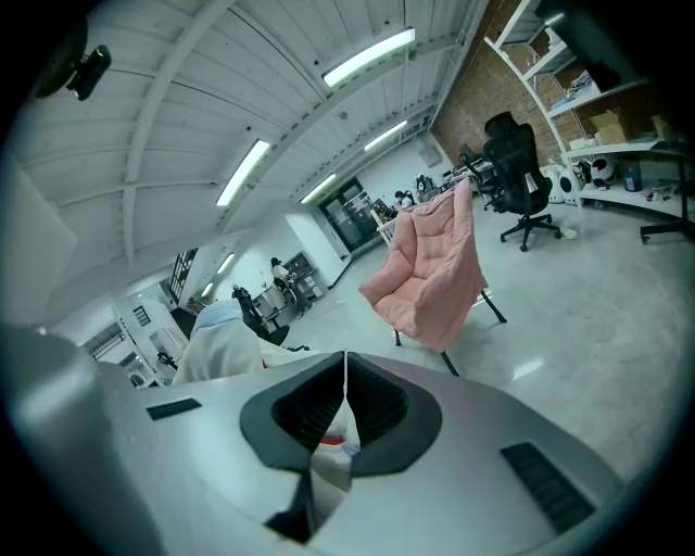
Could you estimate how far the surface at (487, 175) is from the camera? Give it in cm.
Seen from the camera, the surface at (487, 175) lies at a depth of 230 cm.
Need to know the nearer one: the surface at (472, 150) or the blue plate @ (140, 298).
I don't see a blue plate.
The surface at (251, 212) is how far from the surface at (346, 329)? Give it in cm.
The segment joining the surface at (346, 329) and the surface at (251, 212) has a length of 382 cm.
